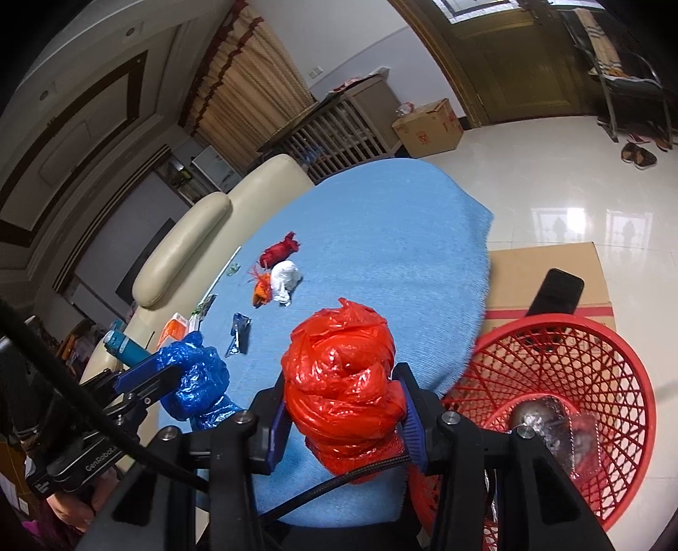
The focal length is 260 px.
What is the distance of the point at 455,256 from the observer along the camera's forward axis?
25.8 centimetres

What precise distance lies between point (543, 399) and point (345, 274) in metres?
0.314

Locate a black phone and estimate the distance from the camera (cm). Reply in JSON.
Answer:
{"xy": [555, 293], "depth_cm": 30.5}

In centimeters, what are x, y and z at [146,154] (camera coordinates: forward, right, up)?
(310.7, -349.3, 256.7)

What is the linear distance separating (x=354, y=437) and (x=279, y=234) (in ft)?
2.221

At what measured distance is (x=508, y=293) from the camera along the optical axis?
368 millimetres

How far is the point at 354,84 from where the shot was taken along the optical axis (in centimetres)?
159.2

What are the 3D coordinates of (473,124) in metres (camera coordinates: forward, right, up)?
(1.772, 1.196, 1.591)

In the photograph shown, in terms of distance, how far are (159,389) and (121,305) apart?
469.5 cm

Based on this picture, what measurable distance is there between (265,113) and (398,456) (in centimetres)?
375.8

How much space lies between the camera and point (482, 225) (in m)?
0.290

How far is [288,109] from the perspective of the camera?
2534 millimetres

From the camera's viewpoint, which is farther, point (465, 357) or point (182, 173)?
point (182, 173)

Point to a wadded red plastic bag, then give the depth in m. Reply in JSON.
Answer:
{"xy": [343, 382], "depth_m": 0.087}

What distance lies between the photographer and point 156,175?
3358 millimetres

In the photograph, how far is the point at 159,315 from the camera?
769 millimetres

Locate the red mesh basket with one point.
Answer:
(593, 382)

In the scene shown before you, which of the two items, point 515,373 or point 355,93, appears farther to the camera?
point 355,93

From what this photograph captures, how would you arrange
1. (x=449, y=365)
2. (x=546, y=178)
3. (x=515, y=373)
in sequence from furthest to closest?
1. (x=546, y=178)
2. (x=515, y=373)
3. (x=449, y=365)

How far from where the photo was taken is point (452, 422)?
0.071m
